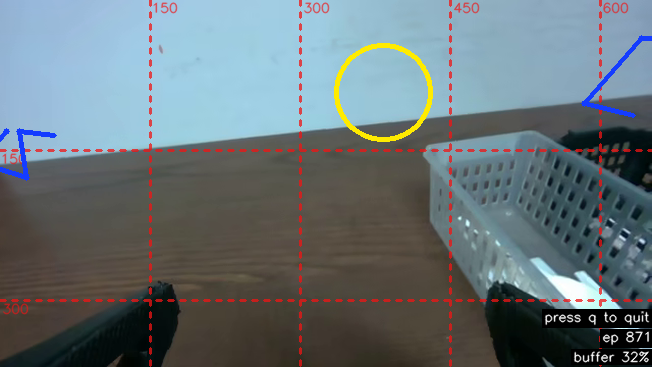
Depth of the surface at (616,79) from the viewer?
I'd say 24.7 inches.
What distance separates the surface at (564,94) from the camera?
About 24.9 inches.
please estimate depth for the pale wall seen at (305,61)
About 21.6 inches from the camera.
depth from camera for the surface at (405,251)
I'd say 13.4 inches.
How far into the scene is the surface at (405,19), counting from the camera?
Its depth is about 20.8 inches.
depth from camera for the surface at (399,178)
The surface at (399,178) sits about 18.0 inches away.
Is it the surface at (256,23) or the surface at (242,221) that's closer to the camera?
The nearer one is the surface at (242,221).
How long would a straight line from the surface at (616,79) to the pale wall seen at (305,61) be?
Around 23.5 inches, point to point.
